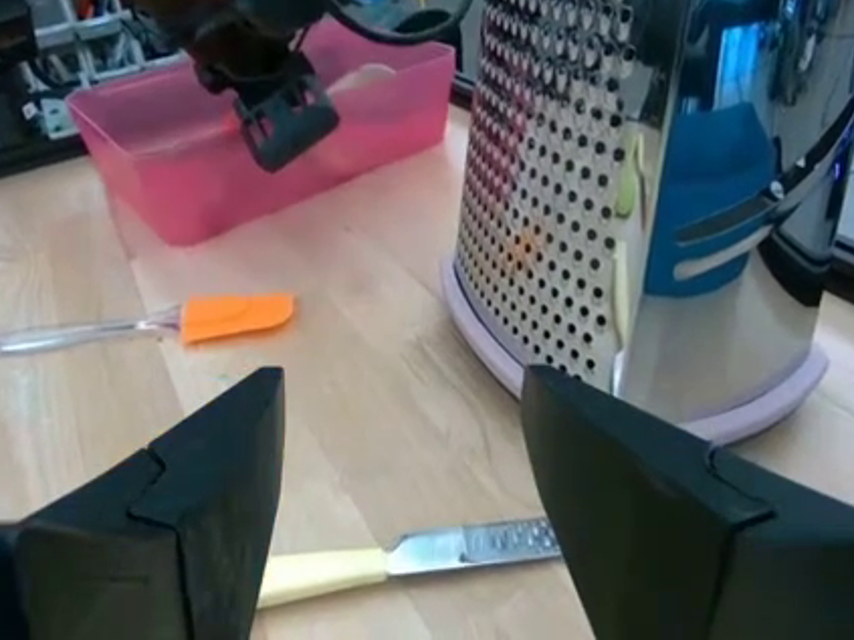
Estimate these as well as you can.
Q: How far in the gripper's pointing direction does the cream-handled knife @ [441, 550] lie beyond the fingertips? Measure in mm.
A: Still 84mm.
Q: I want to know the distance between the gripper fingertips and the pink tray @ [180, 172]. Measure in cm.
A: 31.2cm from the fingertips.
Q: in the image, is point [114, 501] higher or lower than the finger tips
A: Point [114, 501] is lower in the image.
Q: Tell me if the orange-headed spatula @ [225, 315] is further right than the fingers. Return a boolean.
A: False
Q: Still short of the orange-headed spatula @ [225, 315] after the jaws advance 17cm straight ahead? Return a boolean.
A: True
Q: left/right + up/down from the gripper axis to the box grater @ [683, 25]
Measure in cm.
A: The in-plane displacement from the gripper axis to the box grater @ [683, 25] amounts to 7.5cm right and 5.8cm up.
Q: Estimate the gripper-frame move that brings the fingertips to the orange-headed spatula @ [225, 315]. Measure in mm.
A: Move the gripper 71mm left, 84mm down and 219mm forward.
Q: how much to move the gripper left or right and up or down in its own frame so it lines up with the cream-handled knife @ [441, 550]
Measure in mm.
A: In the gripper's frame, pointing the fingers straight at the cream-handled knife @ [441, 550] calls for a shift of 25mm right and 114mm down.
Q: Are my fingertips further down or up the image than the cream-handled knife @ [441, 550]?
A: The fingertips are further up in the image.
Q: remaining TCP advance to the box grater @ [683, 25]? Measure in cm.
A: About 7.7cm along the axis.
